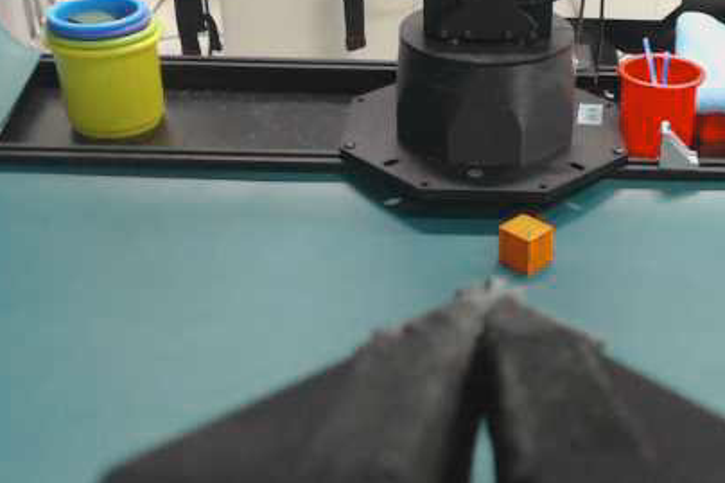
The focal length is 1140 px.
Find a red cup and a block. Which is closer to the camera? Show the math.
Red cup: pixel (661, 103), depth ≈ 79.7 cm
Block: pixel (526, 243), depth ≈ 68.5 cm
Comparison: 68.5 < 79.7
Closer: block
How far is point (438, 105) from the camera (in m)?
0.721
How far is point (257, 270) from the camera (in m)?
0.698
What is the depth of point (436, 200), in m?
0.746
